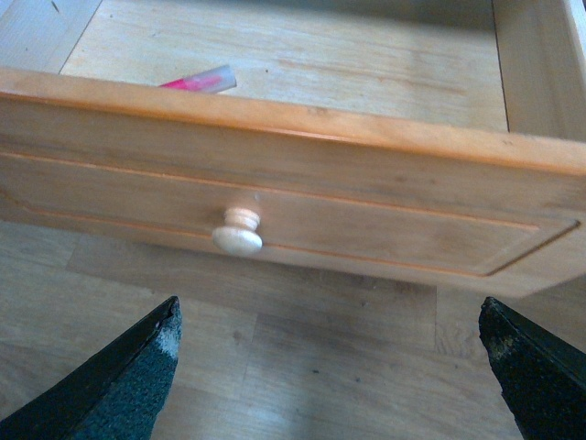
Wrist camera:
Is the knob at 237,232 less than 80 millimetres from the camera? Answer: No
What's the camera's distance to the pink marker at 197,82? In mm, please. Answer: Around 255 millimetres
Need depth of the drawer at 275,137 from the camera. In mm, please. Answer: Around 124 millimetres
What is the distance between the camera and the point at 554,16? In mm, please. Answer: Around 217 millimetres
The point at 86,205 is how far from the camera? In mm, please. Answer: Around 204 millimetres
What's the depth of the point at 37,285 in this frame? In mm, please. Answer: Around 498 millimetres
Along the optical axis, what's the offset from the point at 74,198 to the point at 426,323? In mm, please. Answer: Around 290 millimetres
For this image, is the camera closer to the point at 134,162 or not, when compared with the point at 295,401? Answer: Yes
